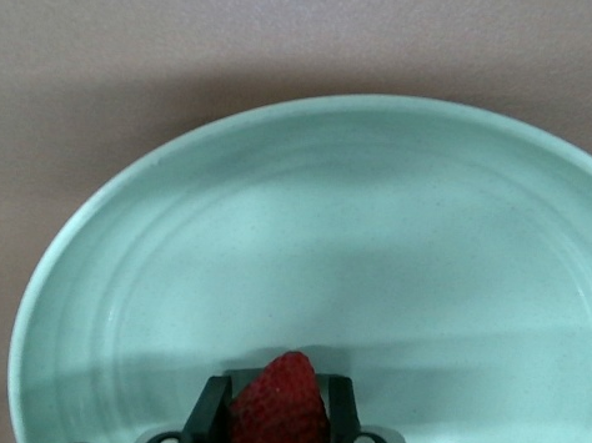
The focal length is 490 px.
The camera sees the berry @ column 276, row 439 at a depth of 13.4 centimetres.
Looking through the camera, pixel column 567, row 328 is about 13.9 centimetres away.
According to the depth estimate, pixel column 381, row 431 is 13.9 centimetres from the camera.
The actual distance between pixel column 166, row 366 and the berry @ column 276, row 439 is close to 4.4 centimetres.
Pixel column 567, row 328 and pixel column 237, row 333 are 9.8 centimetres apart.
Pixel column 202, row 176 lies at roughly 12.0 centimetres from the camera.
